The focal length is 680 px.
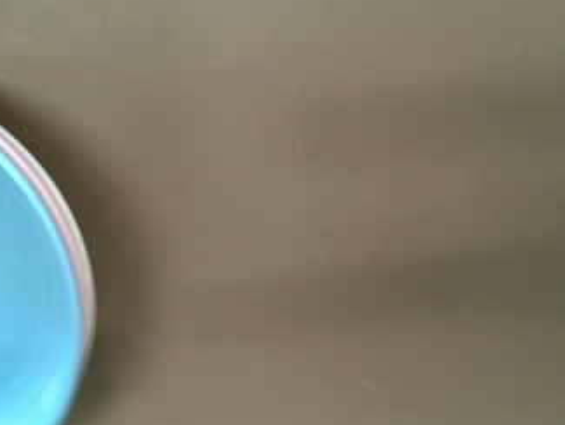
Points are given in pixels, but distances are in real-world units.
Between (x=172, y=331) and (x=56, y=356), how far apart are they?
0.188 ft

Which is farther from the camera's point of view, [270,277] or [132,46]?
[270,277]

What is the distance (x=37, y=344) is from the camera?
0.321 m

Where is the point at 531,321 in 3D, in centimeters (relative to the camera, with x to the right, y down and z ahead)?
(11.9, 5.2, 32.6)

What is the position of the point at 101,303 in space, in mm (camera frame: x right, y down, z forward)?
(-91, 46, 333)

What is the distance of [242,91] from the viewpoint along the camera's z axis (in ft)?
0.992

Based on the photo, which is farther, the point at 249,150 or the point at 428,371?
the point at 428,371

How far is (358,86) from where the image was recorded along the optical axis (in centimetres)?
30.0

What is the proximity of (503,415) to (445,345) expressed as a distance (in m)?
0.049

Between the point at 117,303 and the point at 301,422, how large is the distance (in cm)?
11.2

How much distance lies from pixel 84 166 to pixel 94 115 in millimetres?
25

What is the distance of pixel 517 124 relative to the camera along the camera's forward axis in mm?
302

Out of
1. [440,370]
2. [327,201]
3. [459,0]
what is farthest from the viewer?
[440,370]

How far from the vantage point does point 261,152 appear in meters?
0.309

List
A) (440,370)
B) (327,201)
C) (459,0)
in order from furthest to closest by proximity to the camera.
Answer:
1. (440,370)
2. (327,201)
3. (459,0)

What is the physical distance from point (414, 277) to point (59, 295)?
0.553 feet

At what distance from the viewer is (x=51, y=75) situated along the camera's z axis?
0.304m

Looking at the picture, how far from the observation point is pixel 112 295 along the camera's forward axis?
13.05 inches

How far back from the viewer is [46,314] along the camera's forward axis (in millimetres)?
319

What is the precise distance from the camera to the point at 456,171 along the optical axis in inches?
12.14

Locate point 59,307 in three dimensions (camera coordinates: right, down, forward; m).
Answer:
(-0.106, 0.045, 0.316)

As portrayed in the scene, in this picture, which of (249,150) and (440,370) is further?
(440,370)

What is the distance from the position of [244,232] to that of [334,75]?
0.274 feet
